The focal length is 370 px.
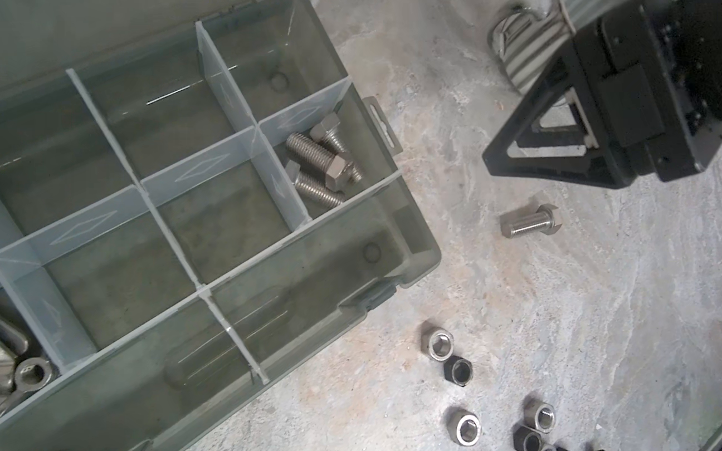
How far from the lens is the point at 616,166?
0.184 metres

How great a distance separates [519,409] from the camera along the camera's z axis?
324 mm

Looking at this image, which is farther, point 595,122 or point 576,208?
point 576,208

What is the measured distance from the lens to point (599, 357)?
14.37 inches

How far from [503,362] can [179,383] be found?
264mm

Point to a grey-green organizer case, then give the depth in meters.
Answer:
(347, 260), 0.291 meters

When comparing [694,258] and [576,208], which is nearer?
[576,208]

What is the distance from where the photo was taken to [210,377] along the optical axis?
0.246m

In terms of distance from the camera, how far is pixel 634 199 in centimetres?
41.8

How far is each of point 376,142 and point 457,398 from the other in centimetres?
20.7

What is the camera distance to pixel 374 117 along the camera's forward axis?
0.269m

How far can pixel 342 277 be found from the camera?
0.288 meters

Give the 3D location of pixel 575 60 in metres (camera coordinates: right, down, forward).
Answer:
(0.101, -0.071, 0.186)

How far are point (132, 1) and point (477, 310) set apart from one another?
34.2cm

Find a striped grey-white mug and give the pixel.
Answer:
(556,29)

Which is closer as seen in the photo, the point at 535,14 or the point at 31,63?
the point at 31,63

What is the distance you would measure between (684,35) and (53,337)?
0.317 m

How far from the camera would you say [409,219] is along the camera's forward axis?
0.280 metres

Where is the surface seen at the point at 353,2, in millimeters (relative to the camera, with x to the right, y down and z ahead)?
(-7, -173, 335)
